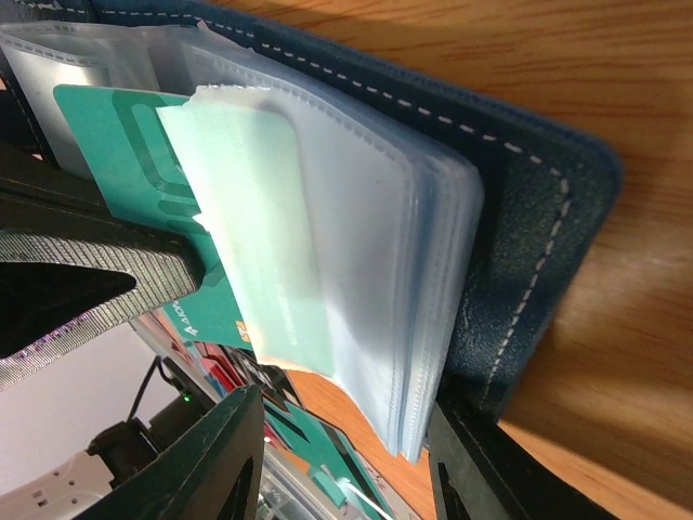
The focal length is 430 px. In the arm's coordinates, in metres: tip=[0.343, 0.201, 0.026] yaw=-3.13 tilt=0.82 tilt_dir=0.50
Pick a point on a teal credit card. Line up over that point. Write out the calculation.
Teal credit card: at (114, 124)
Where the gripper would land: (369, 384)
Gap right in the image: about -0.058 m
Gap up in the image: about 0.050 m
Image right, in the arm's axes = (cos(yaw), sin(yaw)) = (cos(-3.13), sin(-3.13)) = (-1.000, -0.012)
Image up, in the arm's axes = (-sin(yaw), cos(yaw)) = (0.012, -1.000)
Move = gap right * image right + gap up * image up = -0.058 * (-1.000, -0.012) + 0.050 * (0.012, -1.000) = (0.059, -0.049) m
New position = tip + move = (0.343, 0.201) + (0.059, -0.049) = (0.402, 0.152) m
Distance to move = sqrt(0.059^2 + (-0.049)^2) = 0.077 m
Already lined up (within 0.02 m)? 0.077 >= 0.02, so no
